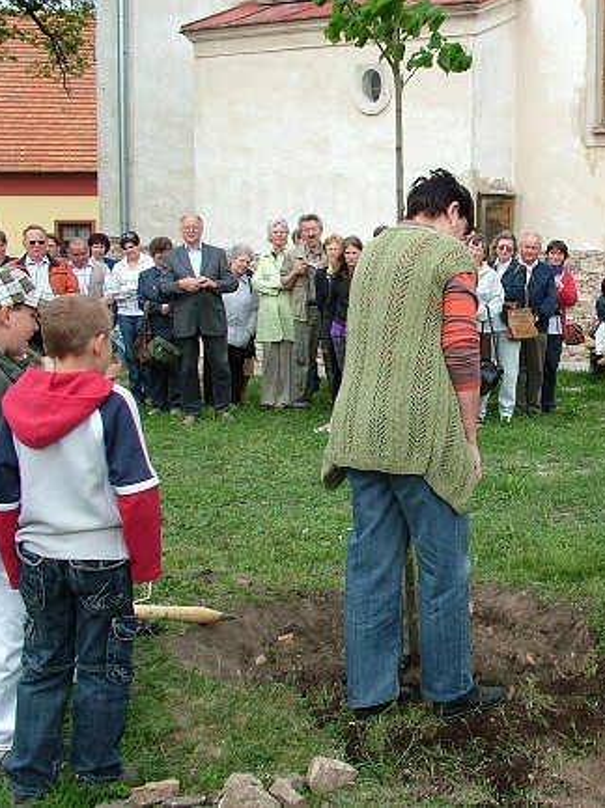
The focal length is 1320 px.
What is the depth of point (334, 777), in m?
4.348
